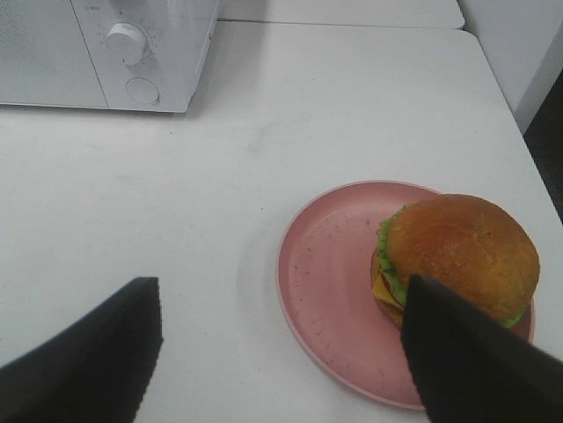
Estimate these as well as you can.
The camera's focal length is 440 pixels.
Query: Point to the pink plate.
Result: (330,285)
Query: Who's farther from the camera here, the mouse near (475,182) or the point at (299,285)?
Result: Can't see any mouse.
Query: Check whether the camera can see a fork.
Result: No.
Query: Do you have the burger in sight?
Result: Yes.
